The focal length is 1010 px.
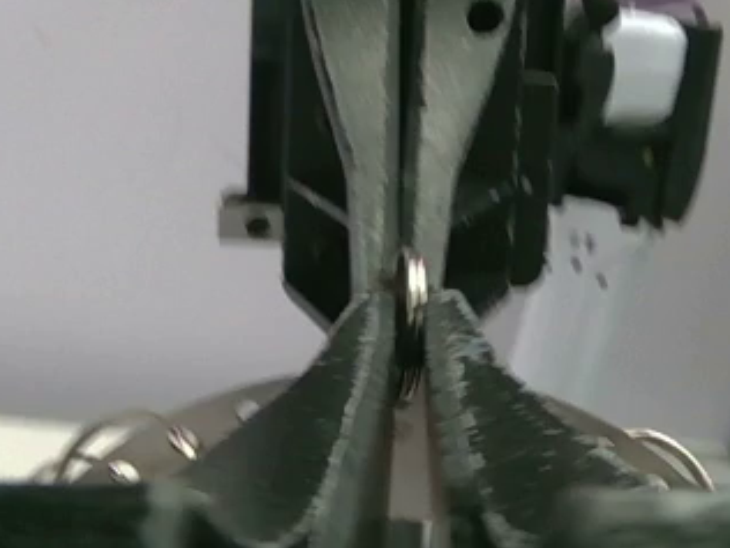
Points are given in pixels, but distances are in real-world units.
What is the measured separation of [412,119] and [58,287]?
0.78m

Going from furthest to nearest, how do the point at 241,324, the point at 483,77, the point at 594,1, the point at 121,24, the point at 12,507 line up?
the point at 241,324, the point at 121,24, the point at 594,1, the point at 483,77, the point at 12,507

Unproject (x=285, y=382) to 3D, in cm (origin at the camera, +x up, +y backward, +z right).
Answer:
(-8.9, -85.5, -6.5)

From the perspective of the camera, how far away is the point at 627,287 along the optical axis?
594mm

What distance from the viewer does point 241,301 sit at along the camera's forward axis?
902 millimetres

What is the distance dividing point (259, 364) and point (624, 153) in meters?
0.46

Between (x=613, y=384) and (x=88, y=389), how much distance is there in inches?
18.95

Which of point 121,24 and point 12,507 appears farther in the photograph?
point 121,24

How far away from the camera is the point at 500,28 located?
0.20 meters

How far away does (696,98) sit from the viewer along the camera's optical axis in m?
0.56

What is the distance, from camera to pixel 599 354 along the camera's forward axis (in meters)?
0.60

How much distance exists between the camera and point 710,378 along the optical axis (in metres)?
0.91

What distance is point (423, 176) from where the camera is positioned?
175 millimetres

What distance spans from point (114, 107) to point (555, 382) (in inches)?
17.52

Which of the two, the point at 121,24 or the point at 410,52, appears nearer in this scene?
the point at 410,52

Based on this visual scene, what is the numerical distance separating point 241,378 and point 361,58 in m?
0.77

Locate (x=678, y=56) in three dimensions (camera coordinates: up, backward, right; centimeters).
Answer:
(12.4, -55.5, 17.9)

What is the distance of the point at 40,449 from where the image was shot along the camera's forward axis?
0.87 meters

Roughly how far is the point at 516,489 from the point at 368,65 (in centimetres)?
12.4

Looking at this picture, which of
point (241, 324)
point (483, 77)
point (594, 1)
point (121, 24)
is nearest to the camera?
point (483, 77)

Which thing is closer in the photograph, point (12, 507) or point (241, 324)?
point (12, 507)

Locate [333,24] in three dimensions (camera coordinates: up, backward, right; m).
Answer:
(0.049, -0.194, -0.006)

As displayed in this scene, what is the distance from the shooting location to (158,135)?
2.757 feet
